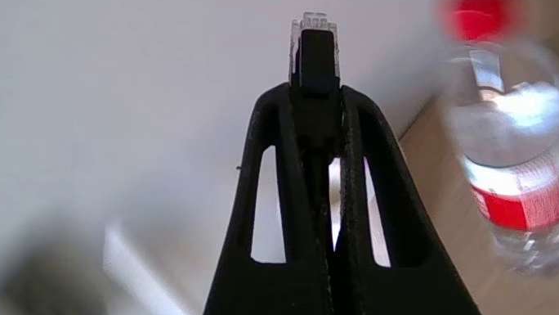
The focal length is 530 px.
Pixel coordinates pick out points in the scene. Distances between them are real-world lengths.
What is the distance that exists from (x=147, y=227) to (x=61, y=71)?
0.122 meters

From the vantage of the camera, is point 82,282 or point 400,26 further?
point 400,26

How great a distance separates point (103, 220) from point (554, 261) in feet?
0.974

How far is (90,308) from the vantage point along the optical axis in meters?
0.353

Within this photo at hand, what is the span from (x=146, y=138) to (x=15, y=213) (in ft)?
0.302

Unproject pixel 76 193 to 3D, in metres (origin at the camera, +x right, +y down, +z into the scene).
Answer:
(-0.127, 0.022, 0.333)

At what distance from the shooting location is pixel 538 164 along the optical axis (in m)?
0.299

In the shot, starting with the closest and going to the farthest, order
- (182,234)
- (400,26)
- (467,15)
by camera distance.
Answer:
(467,15) < (182,234) < (400,26)

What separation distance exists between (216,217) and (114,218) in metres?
0.083

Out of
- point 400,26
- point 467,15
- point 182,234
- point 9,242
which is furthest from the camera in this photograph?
point 400,26

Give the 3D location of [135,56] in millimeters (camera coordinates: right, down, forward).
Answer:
(-93, -65, 339)

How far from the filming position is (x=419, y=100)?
541mm

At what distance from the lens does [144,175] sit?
14.20 inches

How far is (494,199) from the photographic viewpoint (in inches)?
12.63

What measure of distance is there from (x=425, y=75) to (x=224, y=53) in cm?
24.6

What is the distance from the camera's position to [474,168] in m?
0.306

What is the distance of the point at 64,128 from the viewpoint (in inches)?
12.58

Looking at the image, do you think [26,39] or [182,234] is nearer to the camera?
[26,39]

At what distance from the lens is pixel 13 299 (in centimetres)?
31.7

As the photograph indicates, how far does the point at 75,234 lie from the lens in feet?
1.108

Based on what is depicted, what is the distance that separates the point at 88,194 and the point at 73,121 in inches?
1.90

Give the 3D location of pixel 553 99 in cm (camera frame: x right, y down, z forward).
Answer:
(14.5, -3.1, 28.3)
